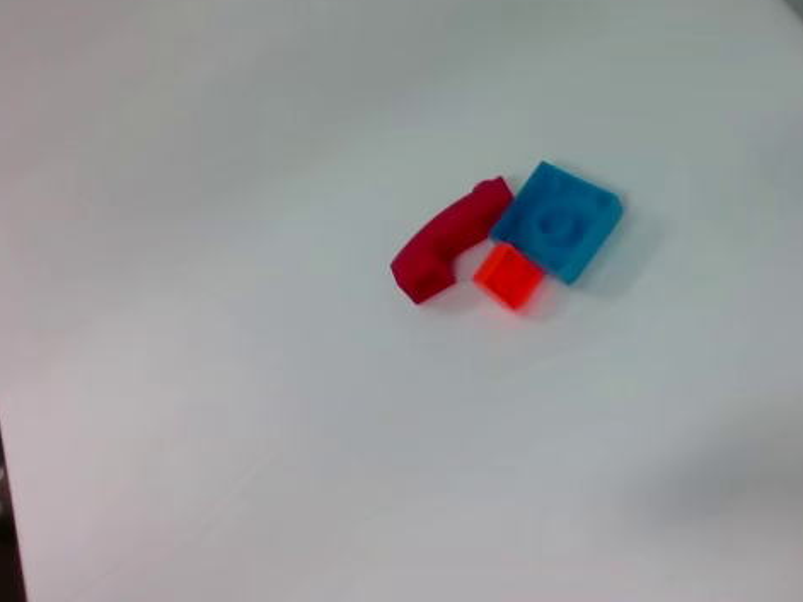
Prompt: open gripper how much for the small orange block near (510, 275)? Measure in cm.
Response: Around 1.9 centimetres

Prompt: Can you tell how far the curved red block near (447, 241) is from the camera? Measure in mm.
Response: Around 345 millimetres

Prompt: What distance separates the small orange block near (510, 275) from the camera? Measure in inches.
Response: Around 13.0 inches

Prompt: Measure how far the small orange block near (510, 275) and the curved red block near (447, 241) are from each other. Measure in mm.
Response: Around 28 millimetres

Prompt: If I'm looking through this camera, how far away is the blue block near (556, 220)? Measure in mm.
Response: Around 336 millimetres

